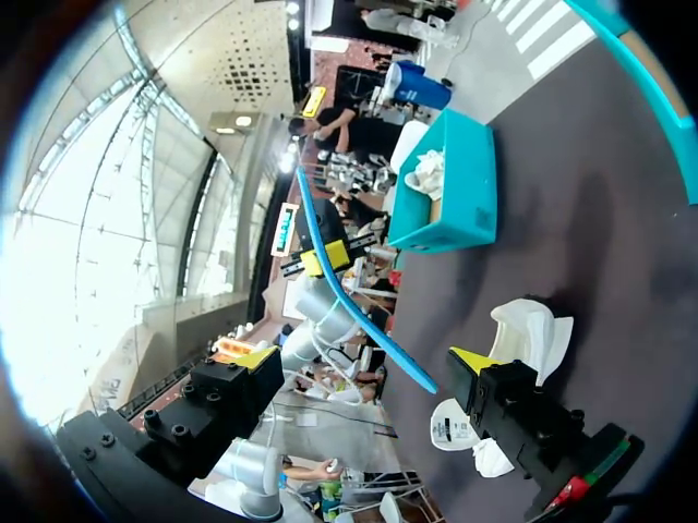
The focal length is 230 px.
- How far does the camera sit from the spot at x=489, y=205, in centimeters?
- about 41.6 centimeters
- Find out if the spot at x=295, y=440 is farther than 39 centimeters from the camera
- yes
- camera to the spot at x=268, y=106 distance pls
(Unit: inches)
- about 202.1 inches
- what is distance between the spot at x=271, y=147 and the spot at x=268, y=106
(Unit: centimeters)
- about 136.9 centimeters
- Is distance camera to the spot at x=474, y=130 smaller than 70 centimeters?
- yes
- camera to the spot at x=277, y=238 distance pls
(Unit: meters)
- about 6.947 meters
